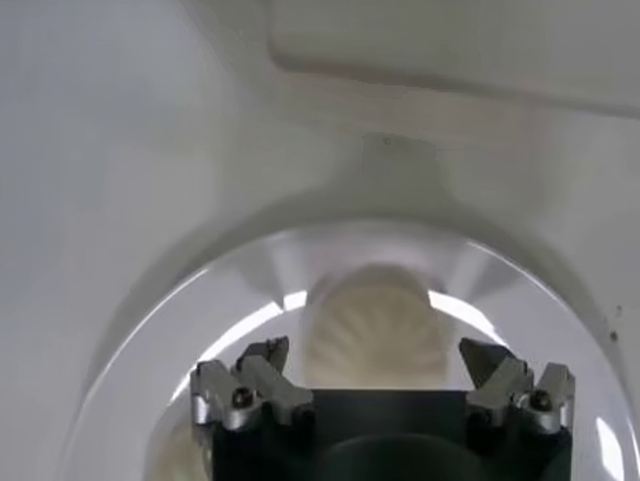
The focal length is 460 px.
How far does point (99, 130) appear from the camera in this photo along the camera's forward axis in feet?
0.86

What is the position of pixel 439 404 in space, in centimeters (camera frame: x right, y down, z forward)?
(4.2, 5.7, 15.5)

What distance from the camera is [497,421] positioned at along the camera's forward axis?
0.14 metres

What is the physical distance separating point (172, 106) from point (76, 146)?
0.06 metres

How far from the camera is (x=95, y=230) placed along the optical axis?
260 millimetres

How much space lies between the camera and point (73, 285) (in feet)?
0.85

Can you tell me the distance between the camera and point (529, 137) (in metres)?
0.26

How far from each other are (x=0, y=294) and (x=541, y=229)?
0.31m

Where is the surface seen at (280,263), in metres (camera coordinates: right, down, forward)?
(-0.021, 0.013, 0.247)

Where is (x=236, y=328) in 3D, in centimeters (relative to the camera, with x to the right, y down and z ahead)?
(-4.5, 4.8, 25.0)

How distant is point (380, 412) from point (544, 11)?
0.25 metres

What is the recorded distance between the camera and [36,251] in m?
0.26

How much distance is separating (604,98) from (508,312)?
0.14m

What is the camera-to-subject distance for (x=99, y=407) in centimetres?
24.4

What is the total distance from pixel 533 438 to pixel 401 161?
166 mm

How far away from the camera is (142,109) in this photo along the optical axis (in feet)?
0.86

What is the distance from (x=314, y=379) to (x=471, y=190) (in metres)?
0.14

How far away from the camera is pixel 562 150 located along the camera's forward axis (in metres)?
0.26
